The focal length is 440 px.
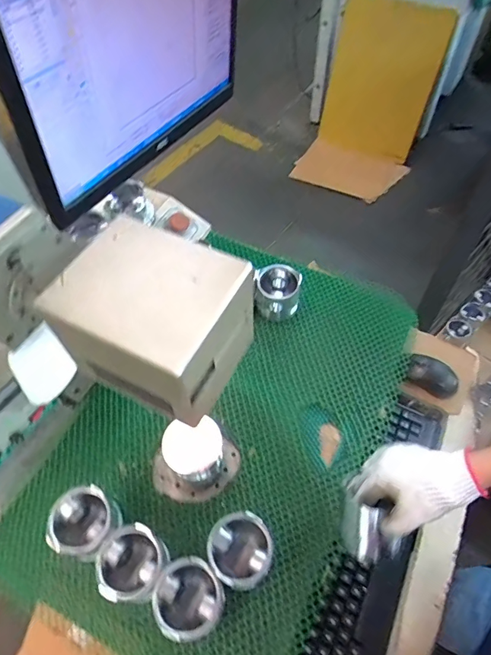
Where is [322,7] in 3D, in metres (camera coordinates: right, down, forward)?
(0.358, -1.492, 2.033)

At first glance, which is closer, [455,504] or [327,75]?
[455,504]

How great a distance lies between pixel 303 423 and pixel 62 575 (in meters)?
0.386

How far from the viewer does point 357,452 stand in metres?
0.652

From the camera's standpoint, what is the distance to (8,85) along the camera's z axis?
433 millimetres

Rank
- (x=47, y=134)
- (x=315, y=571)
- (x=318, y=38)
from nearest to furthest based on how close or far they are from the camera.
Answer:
(x=47, y=134) → (x=315, y=571) → (x=318, y=38)

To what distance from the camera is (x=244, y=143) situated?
264.9cm

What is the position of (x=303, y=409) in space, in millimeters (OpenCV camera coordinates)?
(91, 130, 689)

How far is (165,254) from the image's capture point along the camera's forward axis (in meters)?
0.304

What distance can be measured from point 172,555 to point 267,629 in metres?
0.146

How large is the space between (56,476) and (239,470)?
0.275 meters

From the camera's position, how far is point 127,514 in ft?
1.983

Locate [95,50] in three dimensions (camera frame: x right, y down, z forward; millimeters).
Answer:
(-172, -316, 498)

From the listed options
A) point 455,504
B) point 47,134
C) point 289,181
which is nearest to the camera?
point 455,504

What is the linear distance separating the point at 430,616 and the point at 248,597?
27.6cm

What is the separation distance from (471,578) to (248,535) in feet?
1.118

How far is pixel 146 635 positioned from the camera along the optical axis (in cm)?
53.3

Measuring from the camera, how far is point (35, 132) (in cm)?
48.3

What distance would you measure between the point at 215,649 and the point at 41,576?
9.48 inches

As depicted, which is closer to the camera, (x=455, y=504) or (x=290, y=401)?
(x=455, y=504)

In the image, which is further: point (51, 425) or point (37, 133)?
point (51, 425)

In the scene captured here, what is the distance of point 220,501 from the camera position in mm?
612

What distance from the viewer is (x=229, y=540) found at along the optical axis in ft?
1.750
